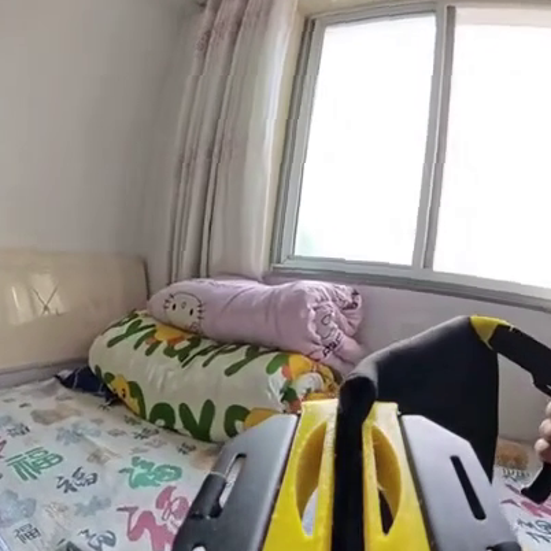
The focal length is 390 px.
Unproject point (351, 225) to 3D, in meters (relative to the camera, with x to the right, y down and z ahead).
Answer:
(0.401, -0.280, 2.090)

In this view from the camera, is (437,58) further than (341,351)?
Yes

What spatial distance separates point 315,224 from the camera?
2221 mm

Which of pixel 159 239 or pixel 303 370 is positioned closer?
pixel 303 370

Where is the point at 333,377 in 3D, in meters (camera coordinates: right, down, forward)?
(0.222, 0.389, 1.438)

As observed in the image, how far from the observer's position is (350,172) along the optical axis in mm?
2120

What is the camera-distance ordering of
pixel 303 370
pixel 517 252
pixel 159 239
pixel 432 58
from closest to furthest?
1. pixel 303 370
2. pixel 517 252
3. pixel 432 58
4. pixel 159 239

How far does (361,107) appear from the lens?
2.12m

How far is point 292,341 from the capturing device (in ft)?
4.32

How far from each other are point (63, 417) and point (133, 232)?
1465 mm

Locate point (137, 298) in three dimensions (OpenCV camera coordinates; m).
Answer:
(-0.901, 0.111, 2.494)

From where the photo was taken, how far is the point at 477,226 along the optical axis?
1.68 m

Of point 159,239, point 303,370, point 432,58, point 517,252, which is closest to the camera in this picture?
point 303,370

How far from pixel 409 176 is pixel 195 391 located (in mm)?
1459

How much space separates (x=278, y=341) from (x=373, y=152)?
1250 millimetres

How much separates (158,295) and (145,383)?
1.559 ft

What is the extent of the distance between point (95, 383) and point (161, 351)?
16.87 inches

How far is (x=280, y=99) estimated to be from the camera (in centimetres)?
215.3

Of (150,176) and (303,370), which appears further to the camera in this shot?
(150,176)

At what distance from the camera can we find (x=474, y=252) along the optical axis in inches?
66.02

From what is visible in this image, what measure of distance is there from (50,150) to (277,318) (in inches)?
68.05

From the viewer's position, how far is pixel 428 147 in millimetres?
1849

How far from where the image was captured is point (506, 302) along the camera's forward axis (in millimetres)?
1382
